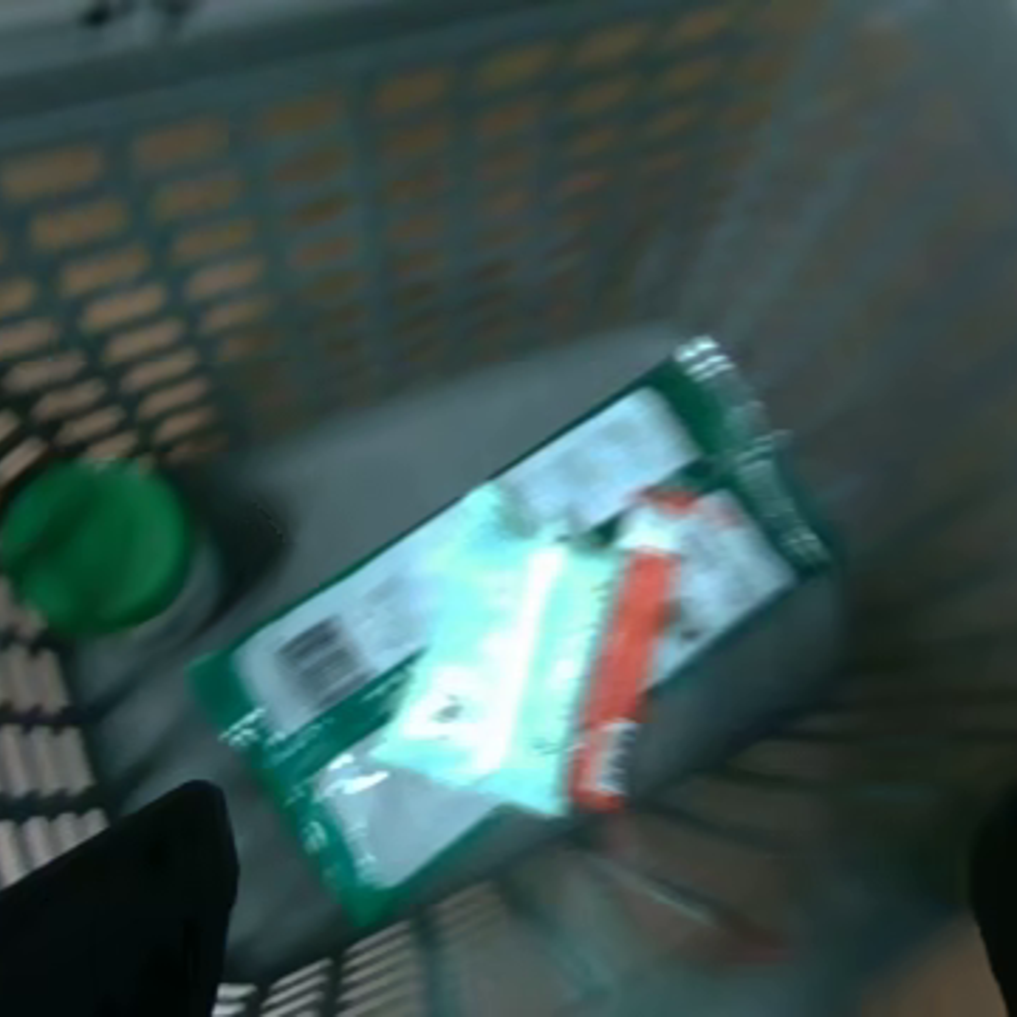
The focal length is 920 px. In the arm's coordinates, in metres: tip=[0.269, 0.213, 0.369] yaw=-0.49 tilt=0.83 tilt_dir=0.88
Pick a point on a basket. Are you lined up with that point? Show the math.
Basket: at (159, 250)
Spot straight below the gripper: (433, 842)
Error right in the image ≈ -0.110 m
Error up in the image ≈ 0.184 m
Image right, in the arm's axes = (cos(yaw), sin(yaw)) = (cos(-0.49), sin(-0.49)) = (0.882, -0.471)
Image up, in the arm's axes = (-sin(yaw), cos(yaw)) = (0.471, 0.882)
Move = error right * image right + error up * image up = -0.110 * (0.882, -0.471) + 0.184 * (0.471, 0.882) = (-0.010, 0.214) m
New position = tip + move = (0.269, 0.213) + (-0.010, 0.214) = (0.259, 0.427) m
Length of the move = sqrt((-0.010)^2 + 0.214^2) = 0.214 m
Lined up (within 0.02 m)? 0.214 >= 0.02, so no
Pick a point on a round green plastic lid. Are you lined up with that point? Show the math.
Round green plastic lid: at (91, 549)
Spot straight below the gripper: (433, 842)
Error right in the image ≈ -0.141 m
Error up in the image ≈ 0.104 m
Image right, in the arm's axes = (cos(yaw), sin(yaw)) = (cos(-0.49), sin(-0.49)) = (0.882, -0.471)
Image up, in the arm's axes = (-sin(yaw), cos(yaw)) = (0.471, 0.882)
Move = error right * image right + error up * image up = -0.141 * (0.882, -0.471) + 0.104 * (0.471, 0.882) = (-0.075, 0.158) m
New position = tip + move = (0.269, 0.213) + (-0.075, 0.158) = (0.194, 0.371) m
Length of the move = sqrt((-0.075)^2 + 0.158^2) = 0.175 m
Lined up (within 0.02 m)? 0.175 >= 0.02, so no
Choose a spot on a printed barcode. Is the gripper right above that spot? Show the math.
Printed barcode: at (323, 665)
Spot straight below the gripper: (433, 842)
Error right in the image ≈ -0.055 m
Error up in the image ≈ 0.076 m
Image right, in the arm's axes = (cos(yaw), sin(yaw)) = (cos(-0.49), sin(-0.49)) = (0.882, -0.471)
Image up, in the arm's axes = (-sin(yaw), cos(yaw)) = (0.471, 0.882)
Move = error right * image right + error up * image up = -0.055 * (0.882, -0.471) + 0.076 * (0.471, 0.882) = (-0.013, 0.093) m
New position = tip + move = (0.269, 0.213) + (-0.013, 0.093) = (0.256, 0.306) m
Length of the move = sqrt((-0.013)^2 + 0.093^2) = 0.094 m
Lined up (within 0.02 m)? 0.094 >= 0.02, so no
